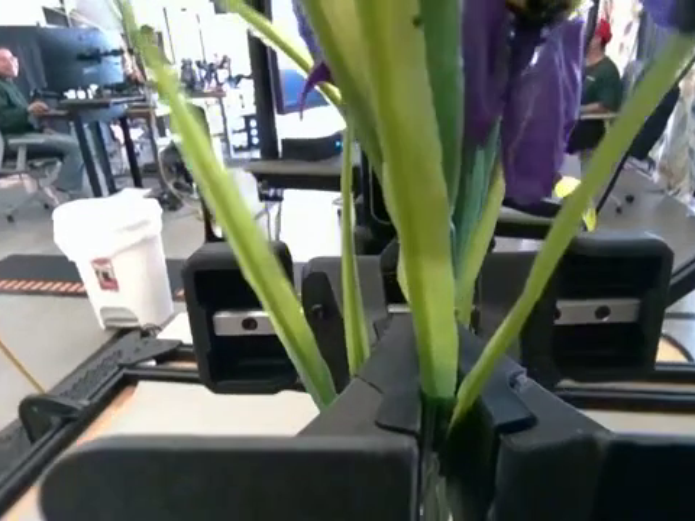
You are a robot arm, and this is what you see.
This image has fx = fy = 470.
Which object, pixel 464,482 or pixel 685,120, has more distance to the camera?
Answer: Of pixel 464,482 and pixel 685,120, the one sitting further away is pixel 685,120.
Please report the distance between the lens and pixel 259,65. Round it.
Answer: The estimated depth of pixel 259,65 from the camera is 3ft.
what is distance of pixel 25,324 to the camera
Round it.
Answer: The distance between the lens and pixel 25,324 is 8ft.
Estimate how far from the lens pixel 164,317 is. Round it.
Answer: Pixel 164,317 lies at roughly 8ft from the camera.
Pixel 141,161 — depth? Round it.
Answer: Relative to the camera, pixel 141,161 sits at a depth of 14ft.
What distance separates pixel 141,161 from pixel 464,482? Round it.
Answer: The straight-line distance between pixel 141,161 and pixel 464,482 is 16ft.
